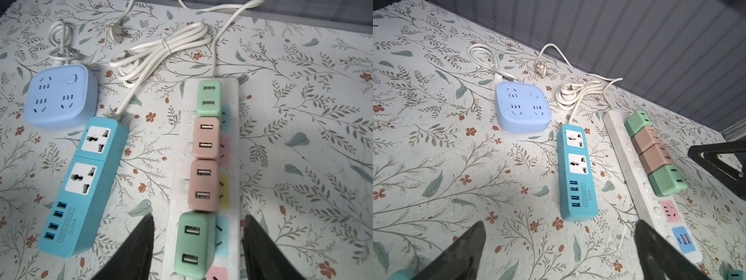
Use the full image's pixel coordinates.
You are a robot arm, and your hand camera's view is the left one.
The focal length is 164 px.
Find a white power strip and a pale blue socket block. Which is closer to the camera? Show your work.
White power strip: at (231, 159), depth ≈ 19.4 cm
Pale blue socket block: at (59, 96), depth ≈ 25.6 cm
Compare the depths: 19.4 < 25.6
Closer: white power strip
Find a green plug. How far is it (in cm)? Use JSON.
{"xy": [194, 246], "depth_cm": 12.9}
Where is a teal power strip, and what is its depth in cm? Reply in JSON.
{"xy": [87, 185], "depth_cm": 20.8}
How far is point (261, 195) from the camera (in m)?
0.204
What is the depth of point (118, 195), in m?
0.225
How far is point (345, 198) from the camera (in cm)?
19.2
